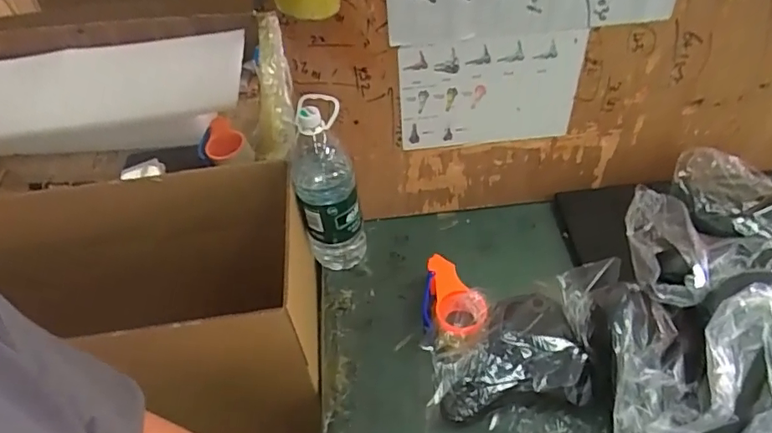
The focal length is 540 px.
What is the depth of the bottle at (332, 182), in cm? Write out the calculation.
Opposite edges: (305, 93), (344, 269)
Physical size ≈ 30.4 cm
Size in pixels = √((344 - 305)² + (269 - 93)²) = 180 px
Depth = focal length · physical size / size in pixels = 540 · 30.4 / 180 = 91.2 cm
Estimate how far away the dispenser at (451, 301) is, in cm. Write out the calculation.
Opposite edges: (444, 256), (444, 333)
Physical size ≈ 12.6 cm
Size in pixels = 333 - 256 = 77 px
Depth = focal length · physical size / size in pixels = 540 · 12.6 / 77 = 88.4 cm
